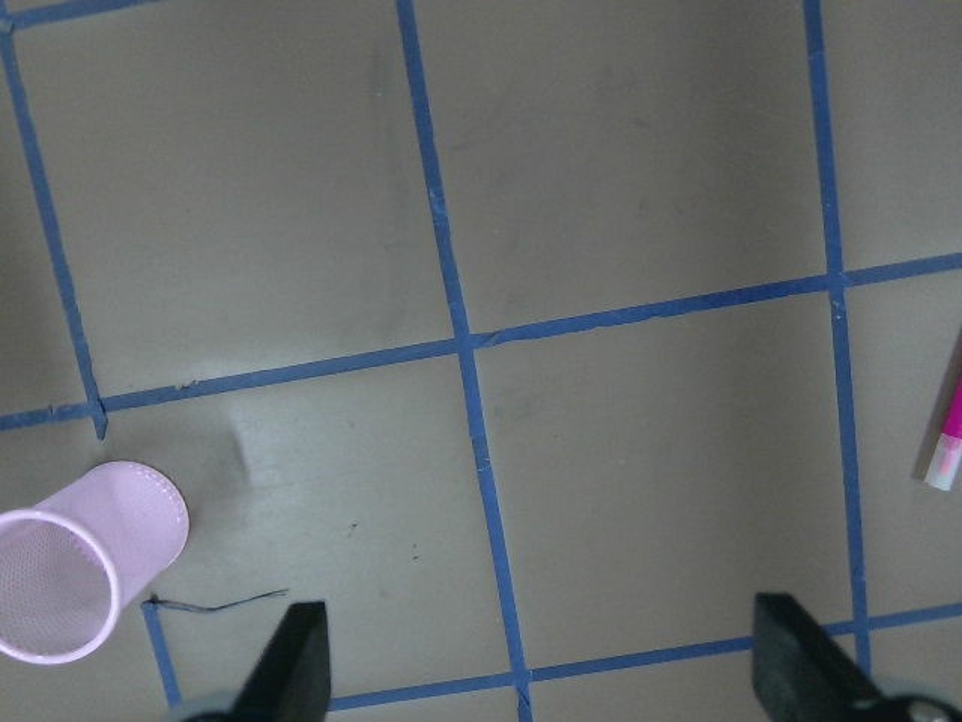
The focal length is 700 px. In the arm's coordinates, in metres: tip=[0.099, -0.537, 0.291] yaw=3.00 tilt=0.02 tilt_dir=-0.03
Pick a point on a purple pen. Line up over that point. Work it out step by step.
Purple pen: pixel (940, 470)
Spot straight below the gripper: (512, 398)
Offset right in the picture ≈ 0.280 m
Offset up in the picture ≈ -0.053 m
Picture right, in the arm's axes = (cos(yaw), sin(yaw)) = (cos(3.00), sin(3.00)) = (-0.990, 0.141)
Picture up, in the arm's axes = (-sin(yaw), cos(yaw)) = (-0.141, -0.990)
Move = offset right * picture right + offset up * picture up = 0.280 * (-0.990, 0.141) + (-0.053) * (-0.141, -0.990) = (-0.270, 0.092) m
New position = tip + move = (0.099, -0.537) + (-0.270, 0.092) = (-0.171, -0.445) m
Length of the move = sqrt((-0.270)^2 + 0.092^2) = 0.285 m
Already lined up (within 0.02 m)? 0.285 >= 0.02, so no
